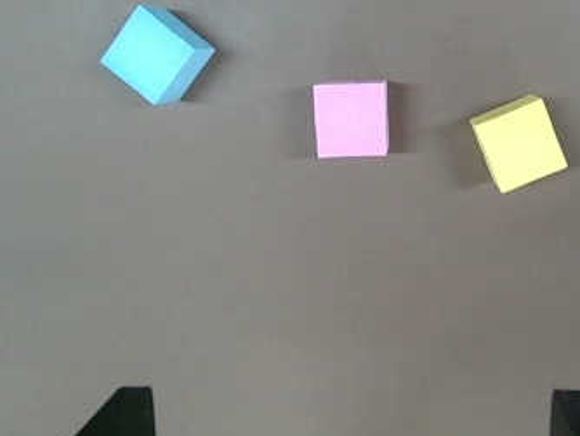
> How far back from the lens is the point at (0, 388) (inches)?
30.0
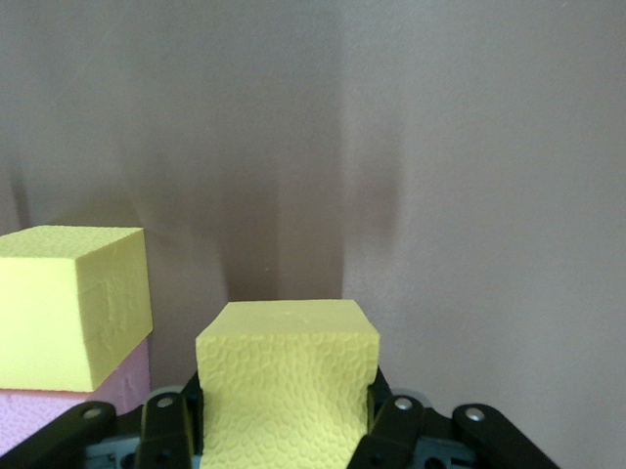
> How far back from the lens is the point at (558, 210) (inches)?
7.9
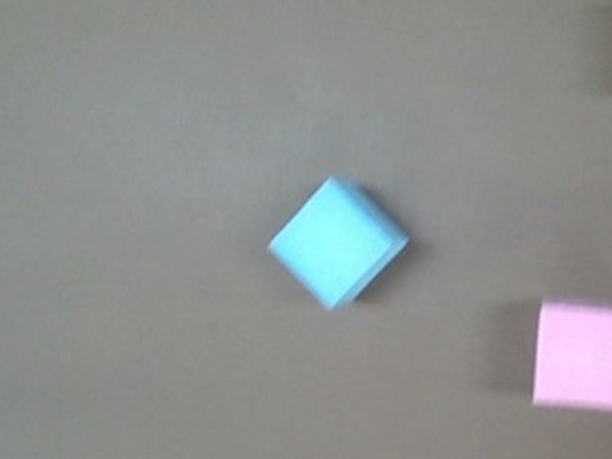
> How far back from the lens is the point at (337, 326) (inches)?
24.7
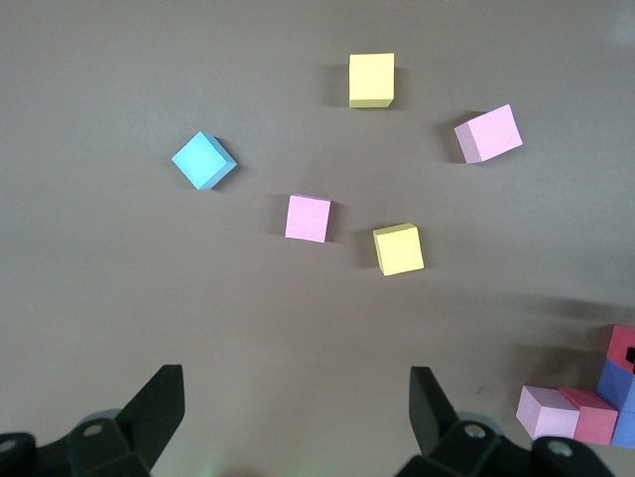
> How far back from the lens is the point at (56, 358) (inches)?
27.1
